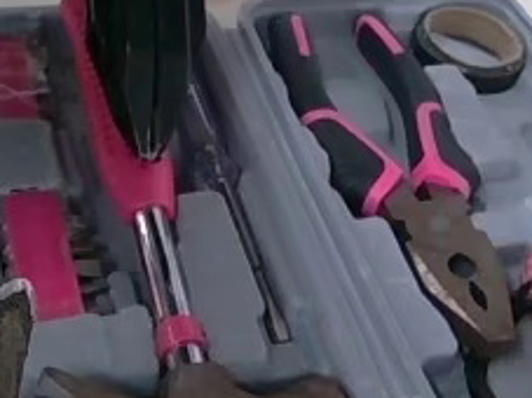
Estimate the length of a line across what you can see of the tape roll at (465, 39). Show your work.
Physical span: about 4.3 cm
Edge pixels: (420, 15), (521, 70)
Span in the image = sqrt((521 - 420)^2 + (70 - 15)^2) = 115 px
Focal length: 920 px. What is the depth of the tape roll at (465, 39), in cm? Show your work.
Depth = focal length * physical span / span in the image = 920 * 4.3 / 115 = 34.4 cm
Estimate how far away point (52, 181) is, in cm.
27.0
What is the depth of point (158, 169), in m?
0.267
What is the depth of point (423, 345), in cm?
24.7
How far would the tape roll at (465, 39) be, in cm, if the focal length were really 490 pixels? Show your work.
Depth = focal length * physical span / span in the image = 490 * 4.3 / 115 = 18.3 cm
